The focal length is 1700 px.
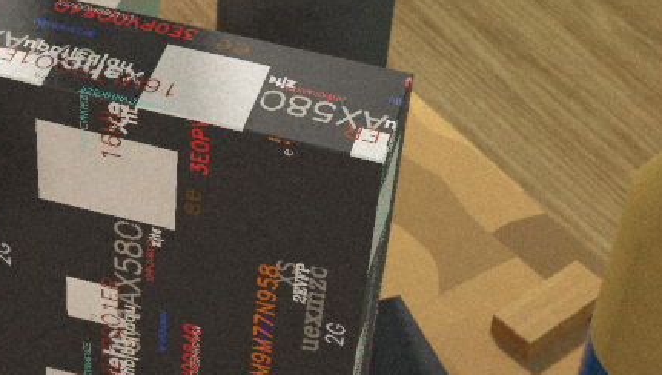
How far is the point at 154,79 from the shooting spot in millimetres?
626

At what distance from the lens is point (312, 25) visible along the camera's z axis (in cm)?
80.0

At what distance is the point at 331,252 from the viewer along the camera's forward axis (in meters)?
0.638

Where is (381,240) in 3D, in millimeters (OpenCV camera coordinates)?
(20, 21, 668)

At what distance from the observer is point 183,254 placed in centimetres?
65.8

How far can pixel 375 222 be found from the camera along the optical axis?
0.624 meters

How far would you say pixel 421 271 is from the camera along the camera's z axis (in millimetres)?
990

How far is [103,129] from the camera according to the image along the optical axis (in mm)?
625

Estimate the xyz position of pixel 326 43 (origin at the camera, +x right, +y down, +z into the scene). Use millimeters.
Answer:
(-2, -68, 809)

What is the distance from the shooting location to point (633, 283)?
697mm

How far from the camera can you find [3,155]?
647 millimetres
